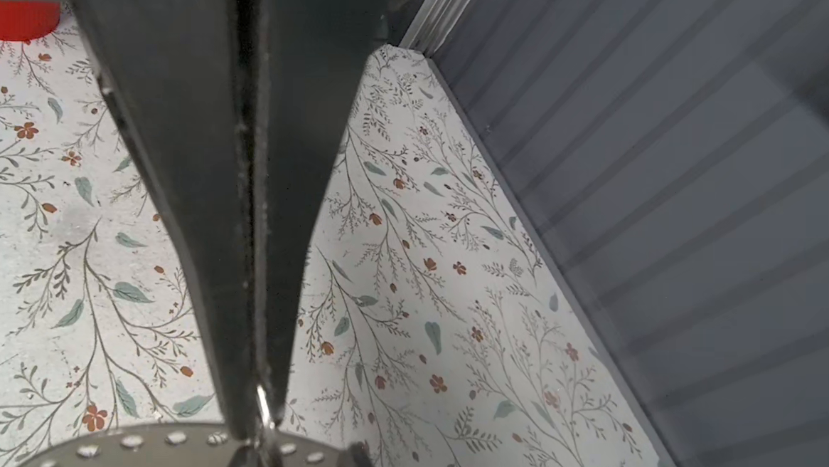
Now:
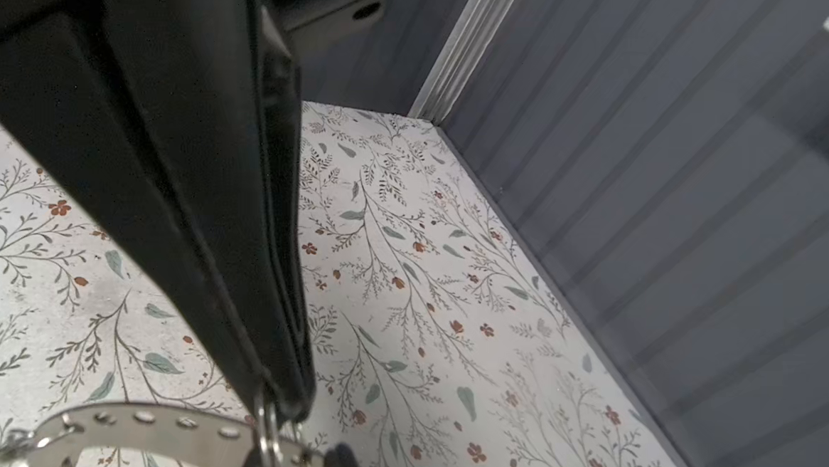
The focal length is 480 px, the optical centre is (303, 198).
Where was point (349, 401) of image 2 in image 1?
[318, 332]
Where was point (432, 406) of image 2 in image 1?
[399, 340]
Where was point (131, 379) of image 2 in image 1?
[101, 306]
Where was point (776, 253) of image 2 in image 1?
[750, 205]
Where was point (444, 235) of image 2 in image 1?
[425, 173]
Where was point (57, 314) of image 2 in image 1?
[25, 240]
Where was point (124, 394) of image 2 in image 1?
[93, 321]
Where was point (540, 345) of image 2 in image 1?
[510, 284]
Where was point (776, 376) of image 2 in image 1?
[730, 322]
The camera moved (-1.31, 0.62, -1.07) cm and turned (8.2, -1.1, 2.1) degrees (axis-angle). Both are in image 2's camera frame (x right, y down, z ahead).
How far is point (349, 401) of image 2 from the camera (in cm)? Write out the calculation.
Match in image 1: (318, 332)
Lens distortion: small, but non-square pixels can throw off triangulation
Depth by eye ≈ 40.8 cm
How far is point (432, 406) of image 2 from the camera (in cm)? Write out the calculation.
Match in image 1: (399, 340)
Lens distortion: small, but non-square pixels can throw off triangulation
Depth by eye ≈ 43.4 cm
